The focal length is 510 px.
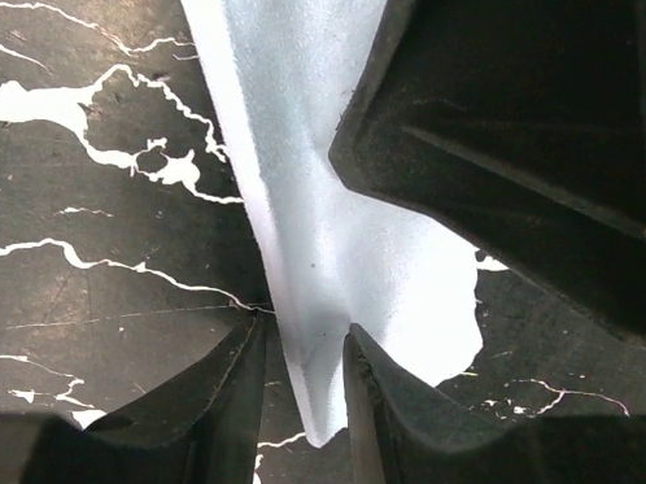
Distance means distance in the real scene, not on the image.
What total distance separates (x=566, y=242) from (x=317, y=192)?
7.1cm

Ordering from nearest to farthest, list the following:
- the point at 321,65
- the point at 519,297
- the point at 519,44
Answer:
the point at 519,44
the point at 321,65
the point at 519,297

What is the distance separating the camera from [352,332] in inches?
5.01

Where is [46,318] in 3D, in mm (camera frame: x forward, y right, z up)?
(136, -76, -21)

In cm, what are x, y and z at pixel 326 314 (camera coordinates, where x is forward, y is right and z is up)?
(15.0, 0.1, -2.1)

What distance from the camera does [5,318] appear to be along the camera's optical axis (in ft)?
0.44

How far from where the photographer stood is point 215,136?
0.12 m

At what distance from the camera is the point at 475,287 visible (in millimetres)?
159

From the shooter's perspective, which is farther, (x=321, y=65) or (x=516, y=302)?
(x=516, y=302)

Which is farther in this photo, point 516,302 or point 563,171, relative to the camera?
point 516,302

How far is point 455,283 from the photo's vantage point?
0.16m

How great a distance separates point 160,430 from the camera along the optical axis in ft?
0.21

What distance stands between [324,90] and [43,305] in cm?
9.4

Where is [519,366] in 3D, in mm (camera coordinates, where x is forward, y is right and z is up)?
(177, 68, -43)

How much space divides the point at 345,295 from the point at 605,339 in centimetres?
9.9

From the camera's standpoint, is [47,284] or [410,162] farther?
[47,284]

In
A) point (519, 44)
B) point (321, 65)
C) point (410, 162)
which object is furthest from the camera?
point (321, 65)

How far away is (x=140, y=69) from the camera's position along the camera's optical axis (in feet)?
0.38

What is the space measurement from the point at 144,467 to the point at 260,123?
3.57 inches

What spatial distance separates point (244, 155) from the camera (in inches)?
4.91

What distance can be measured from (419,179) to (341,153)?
0.98 inches

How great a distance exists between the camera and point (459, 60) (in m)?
0.07

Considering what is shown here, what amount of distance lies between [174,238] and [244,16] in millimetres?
57
